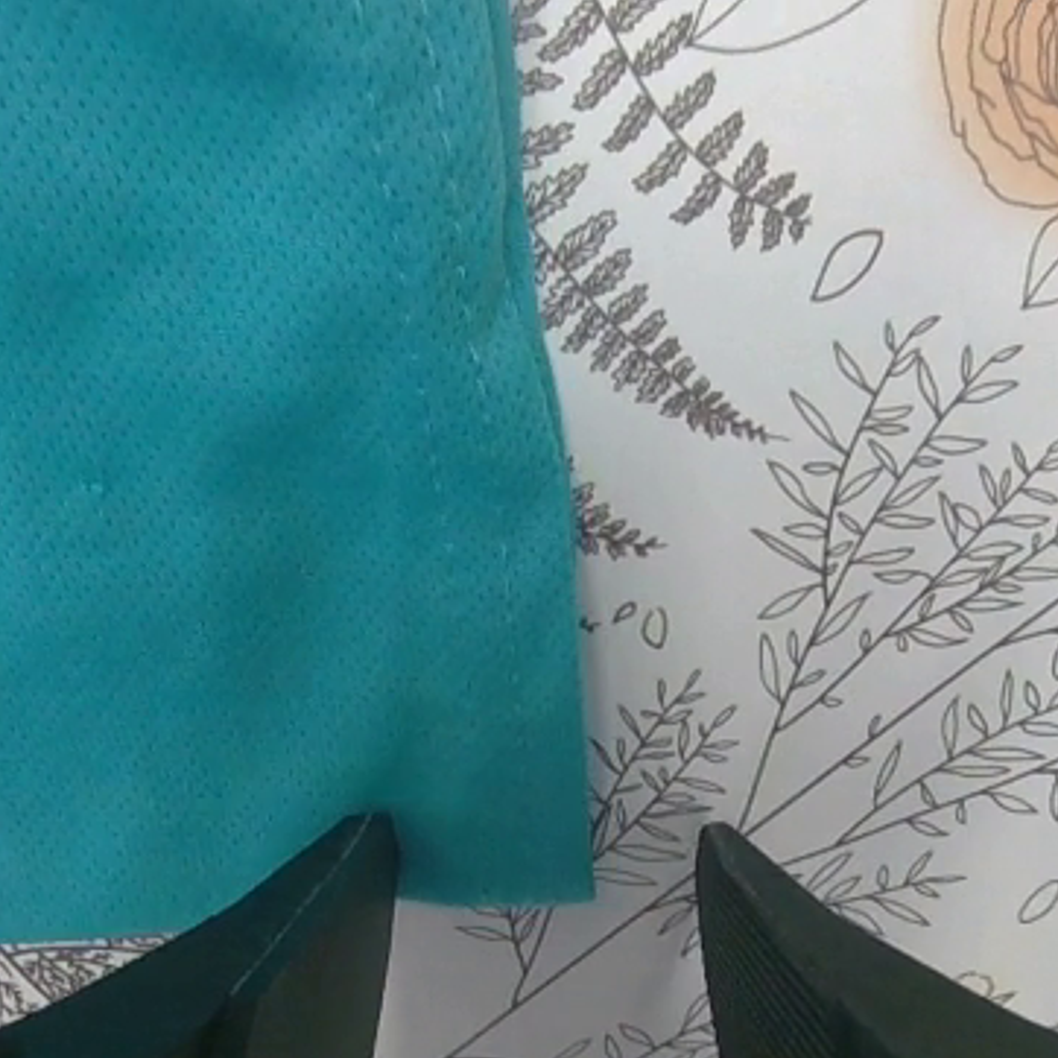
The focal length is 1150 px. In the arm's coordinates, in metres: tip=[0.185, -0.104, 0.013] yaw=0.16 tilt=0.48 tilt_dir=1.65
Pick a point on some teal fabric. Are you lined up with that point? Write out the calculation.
Teal fabric: at (106, 480)
Where the gripper would land: (536, 839)
Offset right in the picture ~ -0.048 m
Offset up in the picture ~ 0.047 m
Picture right, in the arm's axes = (cos(yaw), sin(yaw)) = (cos(0.16), sin(0.16)) = (0.987, 0.159)
Picture up, in the arm's axes = (-sin(yaw), cos(yaw)) = (-0.159, 0.987)
Move = offset right * picture right + offset up * picture up = -0.048 * (0.987, 0.159) + 0.047 * (-0.159, 0.987) = (-0.055, 0.039) m
Goal = tip + move = (0.185, -0.104) + (-0.055, 0.039) = (0.130, -0.065) m
Length of the move = sqrt((-0.055)**2 + 0.039**2) = 0.067 m
Lined up (within 0.02 m)? 0.067 >= 0.02, so no
